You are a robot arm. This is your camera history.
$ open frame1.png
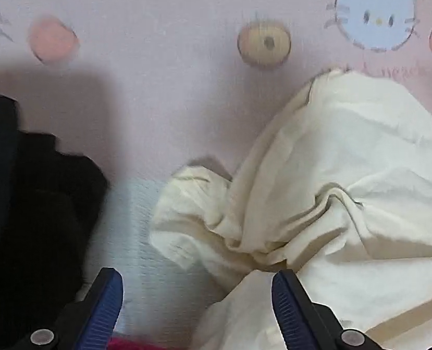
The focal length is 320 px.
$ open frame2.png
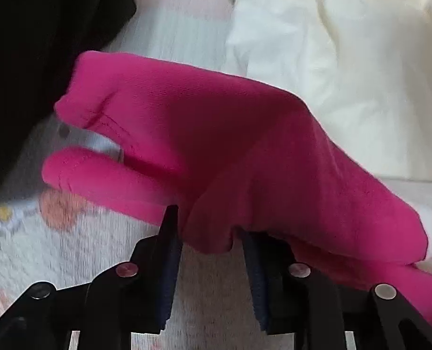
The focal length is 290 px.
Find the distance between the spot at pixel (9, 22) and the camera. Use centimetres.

11.0 centimeters

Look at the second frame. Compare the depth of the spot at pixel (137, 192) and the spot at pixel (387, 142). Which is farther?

the spot at pixel (387, 142)

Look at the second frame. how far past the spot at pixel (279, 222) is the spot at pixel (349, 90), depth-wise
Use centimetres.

15.0 centimeters

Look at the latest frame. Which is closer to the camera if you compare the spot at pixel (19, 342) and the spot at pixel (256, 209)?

the spot at pixel (19, 342)

